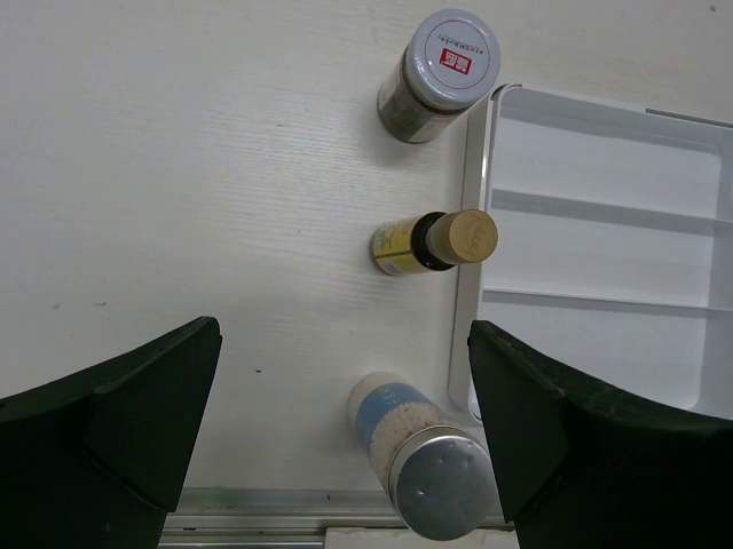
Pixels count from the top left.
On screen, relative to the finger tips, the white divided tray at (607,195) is higher.
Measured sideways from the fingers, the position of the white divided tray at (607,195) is 23 cm right.
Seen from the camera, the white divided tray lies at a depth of 41 cm.
